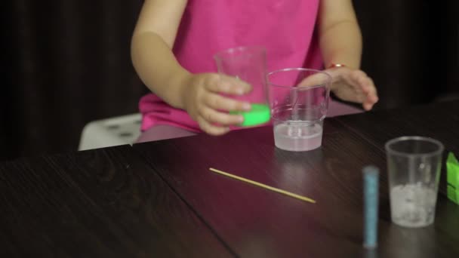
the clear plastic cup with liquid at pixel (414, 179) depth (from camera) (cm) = 108.2
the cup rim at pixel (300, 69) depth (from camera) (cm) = 134.0
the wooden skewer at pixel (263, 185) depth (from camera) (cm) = 118.1
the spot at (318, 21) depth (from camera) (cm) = 166.7
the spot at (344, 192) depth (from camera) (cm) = 115.9
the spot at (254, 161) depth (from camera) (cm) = 125.4
